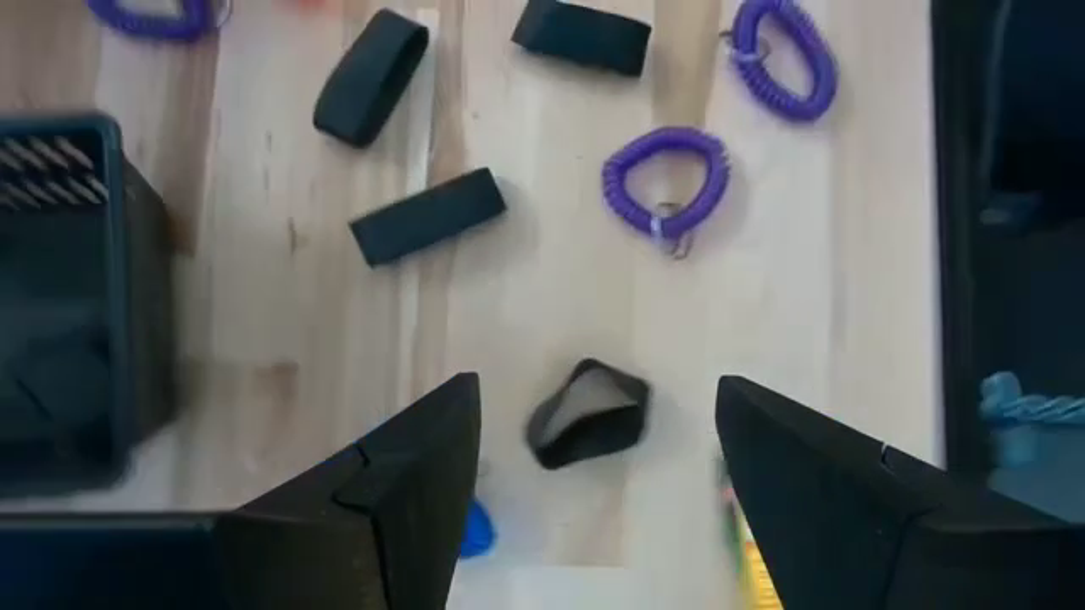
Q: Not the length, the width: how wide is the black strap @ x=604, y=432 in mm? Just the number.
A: 33
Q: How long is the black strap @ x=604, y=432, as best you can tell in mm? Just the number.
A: 49
